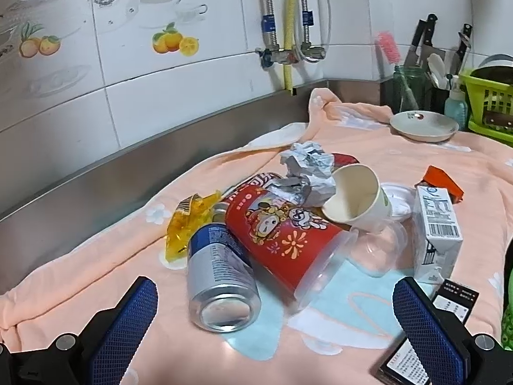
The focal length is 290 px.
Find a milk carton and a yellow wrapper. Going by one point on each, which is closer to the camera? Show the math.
Milk carton: at (437, 232), depth ≈ 25.7 cm
Yellow wrapper: at (189, 222), depth ≈ 36.5 cm
Comparison: 25.7 < 36.5
Closer: milk carton
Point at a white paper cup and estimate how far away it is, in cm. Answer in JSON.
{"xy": [356, 194], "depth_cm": 32.6}
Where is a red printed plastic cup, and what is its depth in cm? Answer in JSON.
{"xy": [287, 239], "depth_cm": 25.1}
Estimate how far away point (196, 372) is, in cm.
22.1
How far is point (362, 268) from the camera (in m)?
0.32
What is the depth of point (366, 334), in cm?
24.4
